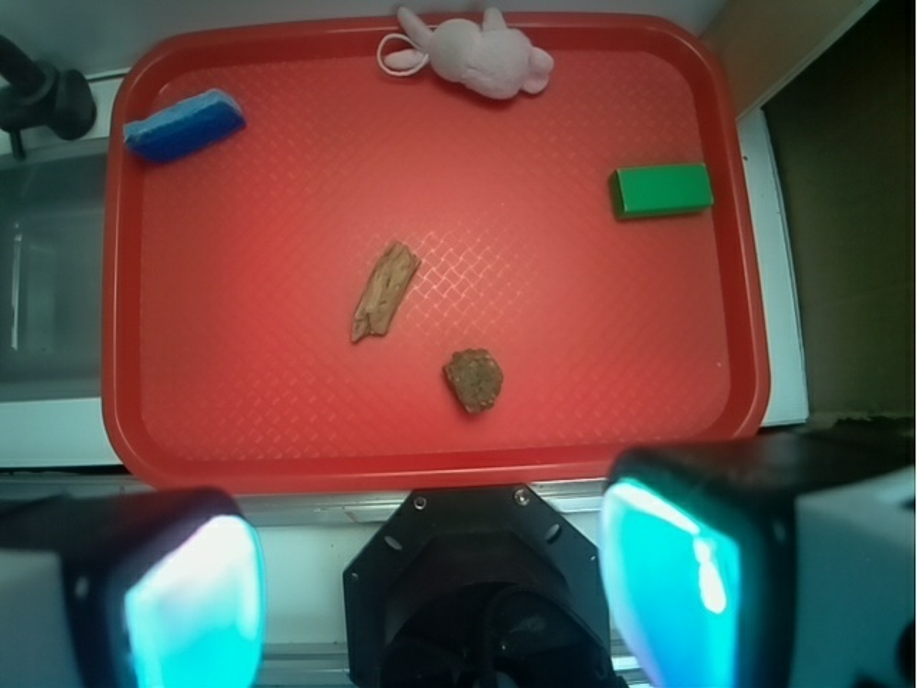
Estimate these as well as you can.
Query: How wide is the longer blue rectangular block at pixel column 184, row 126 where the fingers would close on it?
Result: around 3.0cm
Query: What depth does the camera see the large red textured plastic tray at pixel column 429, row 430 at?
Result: around 29.2cm
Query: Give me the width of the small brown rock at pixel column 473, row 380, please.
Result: around 3.2cm
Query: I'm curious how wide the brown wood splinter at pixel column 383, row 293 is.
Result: around 2.4cm
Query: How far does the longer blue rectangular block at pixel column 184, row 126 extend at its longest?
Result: around 7.5cm
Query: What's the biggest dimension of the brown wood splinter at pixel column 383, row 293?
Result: around 6.5cm
